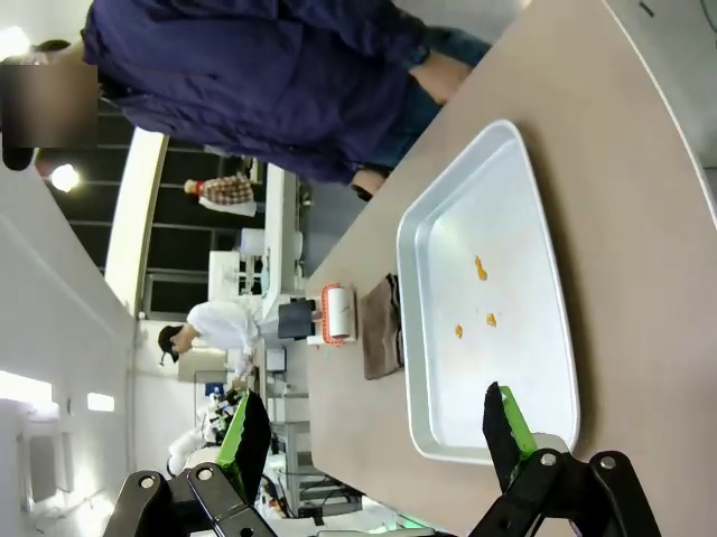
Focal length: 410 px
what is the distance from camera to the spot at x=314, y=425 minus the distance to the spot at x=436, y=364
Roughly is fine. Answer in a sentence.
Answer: Depth difference is 2 feet.
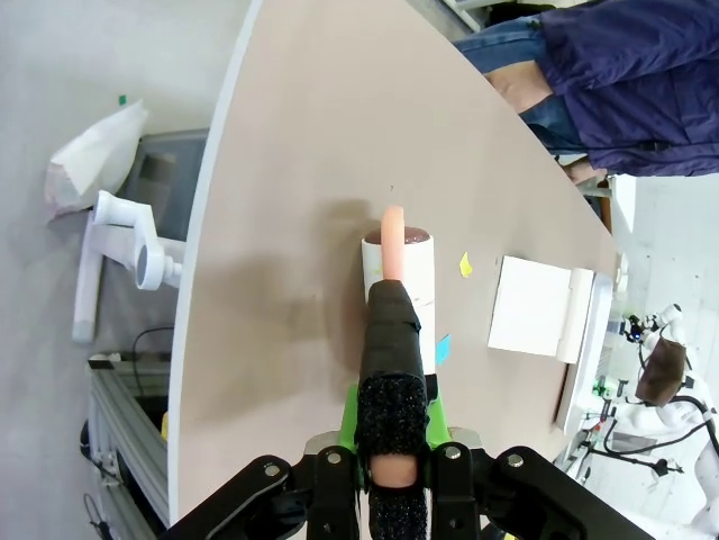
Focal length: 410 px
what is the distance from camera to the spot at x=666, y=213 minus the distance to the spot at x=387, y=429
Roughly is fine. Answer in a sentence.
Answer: Depth difference is 10 feet.
